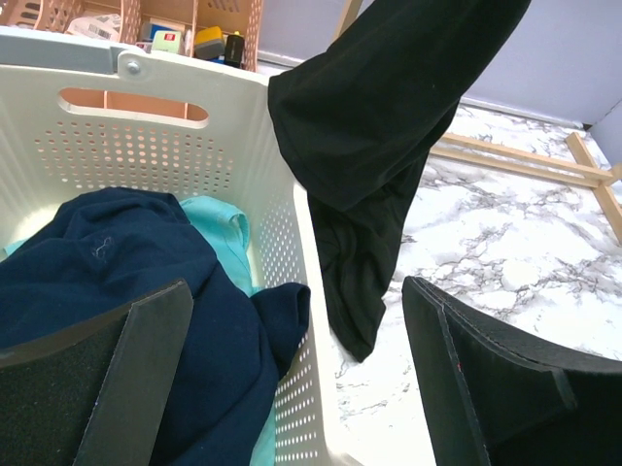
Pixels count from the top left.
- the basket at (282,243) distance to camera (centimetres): 33
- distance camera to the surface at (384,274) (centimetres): 46
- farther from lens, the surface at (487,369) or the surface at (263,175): surface at (263,175)
